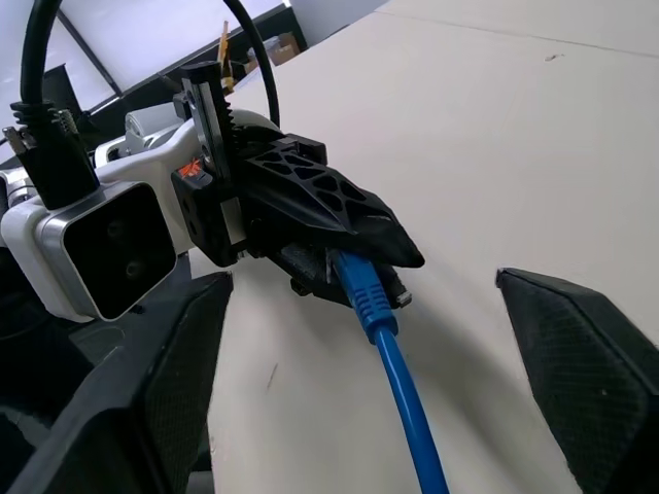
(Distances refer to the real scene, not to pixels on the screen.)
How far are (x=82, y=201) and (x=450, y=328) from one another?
0.17 metres

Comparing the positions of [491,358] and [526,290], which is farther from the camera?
[491,358]

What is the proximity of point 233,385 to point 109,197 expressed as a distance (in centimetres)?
14.0

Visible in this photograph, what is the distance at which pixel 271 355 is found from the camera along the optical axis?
23.8cm

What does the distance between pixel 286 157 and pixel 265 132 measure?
0.02 m

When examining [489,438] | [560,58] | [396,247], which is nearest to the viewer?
[396,247]

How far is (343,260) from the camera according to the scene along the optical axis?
0.425 feet

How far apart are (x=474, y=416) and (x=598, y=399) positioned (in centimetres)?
11.6

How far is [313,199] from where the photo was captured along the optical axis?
0.13 m

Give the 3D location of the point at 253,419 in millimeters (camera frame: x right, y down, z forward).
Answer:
(-37, 91, 213)

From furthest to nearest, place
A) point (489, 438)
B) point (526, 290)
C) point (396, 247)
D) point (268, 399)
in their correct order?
point (268, 399)
point (489, 438)
point (396, 247)
point (526, 290)

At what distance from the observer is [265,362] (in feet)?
0.78

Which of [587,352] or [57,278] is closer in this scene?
[587,352]

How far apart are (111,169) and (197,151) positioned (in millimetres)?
33

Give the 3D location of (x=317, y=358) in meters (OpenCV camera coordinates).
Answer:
(-0.004, 0.062, 0.224)

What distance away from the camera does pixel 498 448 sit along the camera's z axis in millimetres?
158

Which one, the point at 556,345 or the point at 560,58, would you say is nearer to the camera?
the point at 556,345

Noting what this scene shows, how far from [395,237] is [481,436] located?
99 millimetres

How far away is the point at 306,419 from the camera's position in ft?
0.66

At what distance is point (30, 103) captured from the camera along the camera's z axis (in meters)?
0.12

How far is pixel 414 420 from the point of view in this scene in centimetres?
10.2

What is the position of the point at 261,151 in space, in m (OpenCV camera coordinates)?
(-0.025, -0.037, 0.158)

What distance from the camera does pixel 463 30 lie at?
0.47m
